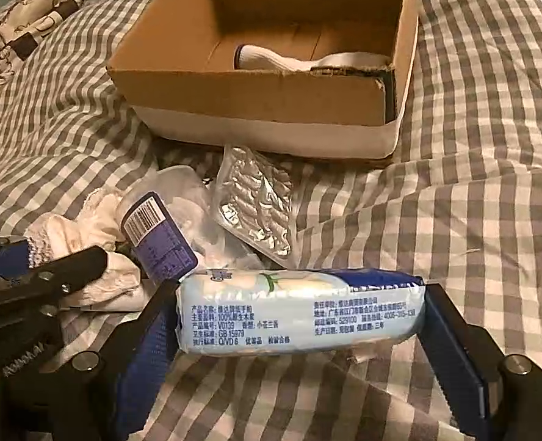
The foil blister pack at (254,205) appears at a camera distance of 24.1 centimetres.
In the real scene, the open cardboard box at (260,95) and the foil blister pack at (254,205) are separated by 7.0 centimetres, point to point.
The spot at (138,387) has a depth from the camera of 7.5 centimetres.
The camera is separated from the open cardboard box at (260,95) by 22.8 centimetres.
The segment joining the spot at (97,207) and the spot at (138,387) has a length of 16.4 centimetres.
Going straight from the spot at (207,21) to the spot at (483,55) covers 28.4 centimetres.
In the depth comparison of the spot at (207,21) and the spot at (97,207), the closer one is the spot at (97,207).
